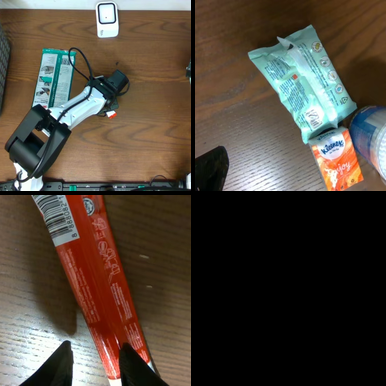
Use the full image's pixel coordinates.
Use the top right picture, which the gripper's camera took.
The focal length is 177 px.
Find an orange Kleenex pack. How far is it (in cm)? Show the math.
Location: (335, 157)
Edge pixels: (319, 168), (355, 153)
Apparent size = sqrt((355 - 319)^2 + (168 - 153)^2) = 39 px
Actual size ≈ 5.1 cm
Depth = focal length * actual size / apparent size = 177 * 5.1 / 39 = 23.1 cm
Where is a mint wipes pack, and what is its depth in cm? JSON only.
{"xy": [302, 81], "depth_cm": 20.9}
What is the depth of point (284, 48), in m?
0.200
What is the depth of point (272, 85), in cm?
20.1
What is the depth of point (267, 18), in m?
0.217
